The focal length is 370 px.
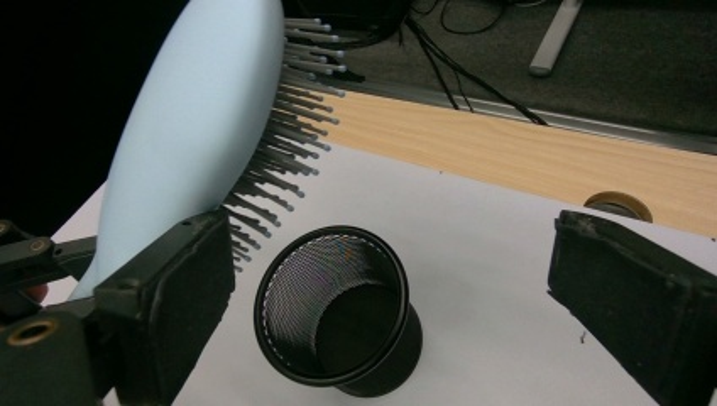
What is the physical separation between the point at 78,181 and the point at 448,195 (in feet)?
3.783

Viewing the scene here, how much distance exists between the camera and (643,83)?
1.124 meters

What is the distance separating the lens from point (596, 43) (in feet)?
4.131

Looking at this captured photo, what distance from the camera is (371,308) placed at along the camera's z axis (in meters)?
0.289

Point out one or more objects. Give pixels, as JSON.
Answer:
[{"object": "black mesh cup", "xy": [333, 308]}]

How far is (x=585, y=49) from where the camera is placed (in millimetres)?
1256

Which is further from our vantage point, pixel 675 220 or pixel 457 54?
pixel 457 54

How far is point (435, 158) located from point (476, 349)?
19.8 cm

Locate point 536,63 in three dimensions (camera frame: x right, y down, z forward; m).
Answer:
(0.601, -0.466, 1.226)

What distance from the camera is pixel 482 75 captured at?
4.318ft

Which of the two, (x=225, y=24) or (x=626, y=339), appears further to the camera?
(x=225, y=24)

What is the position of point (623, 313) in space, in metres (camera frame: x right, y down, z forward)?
(0.053, 0.022, 0.073)

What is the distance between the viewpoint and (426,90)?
1.354 meters

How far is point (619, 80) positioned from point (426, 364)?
1.284 metres

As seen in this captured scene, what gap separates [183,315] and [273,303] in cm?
16.3

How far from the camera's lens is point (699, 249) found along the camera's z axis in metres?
0.255

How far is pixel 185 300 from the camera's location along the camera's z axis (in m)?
0.068

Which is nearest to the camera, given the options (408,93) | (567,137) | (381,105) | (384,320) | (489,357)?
(489,357)
